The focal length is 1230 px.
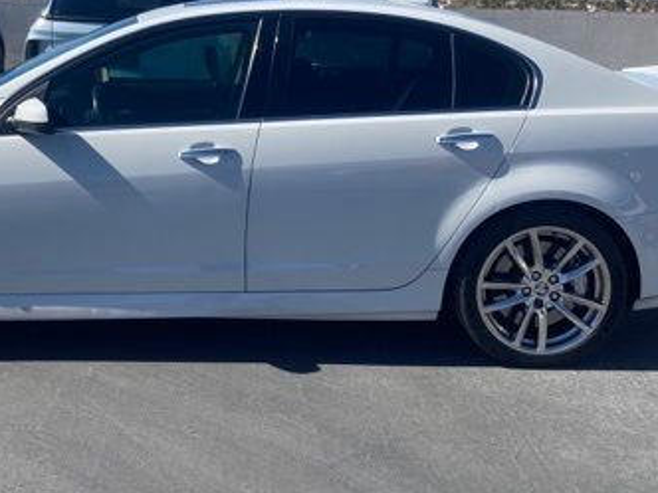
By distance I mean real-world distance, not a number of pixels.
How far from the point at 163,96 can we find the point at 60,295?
970 millimetres

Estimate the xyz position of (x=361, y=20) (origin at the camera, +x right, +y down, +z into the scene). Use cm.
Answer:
(14, -99, 541)

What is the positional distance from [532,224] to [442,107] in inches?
24.7

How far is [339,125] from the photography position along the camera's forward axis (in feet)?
17.2

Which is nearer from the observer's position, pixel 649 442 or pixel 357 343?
pixel 649 442

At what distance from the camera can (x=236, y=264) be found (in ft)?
17.2

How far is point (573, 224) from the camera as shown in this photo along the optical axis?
5.39 meters

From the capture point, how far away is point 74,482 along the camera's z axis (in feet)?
13.7

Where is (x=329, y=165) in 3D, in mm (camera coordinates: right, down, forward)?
(4, -342, 5195)

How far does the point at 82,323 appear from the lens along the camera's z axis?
5.86 metres

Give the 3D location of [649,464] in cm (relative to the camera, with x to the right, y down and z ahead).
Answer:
(114, 78, 460)

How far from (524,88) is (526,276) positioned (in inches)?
32.2

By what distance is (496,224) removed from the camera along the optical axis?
5.37 metres

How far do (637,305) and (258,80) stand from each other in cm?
193

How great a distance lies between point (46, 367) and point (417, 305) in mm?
1613

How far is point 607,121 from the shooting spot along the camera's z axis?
5399 millimetres

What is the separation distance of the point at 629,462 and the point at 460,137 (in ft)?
4.94

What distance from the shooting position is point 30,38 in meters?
11.0

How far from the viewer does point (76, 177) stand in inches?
201
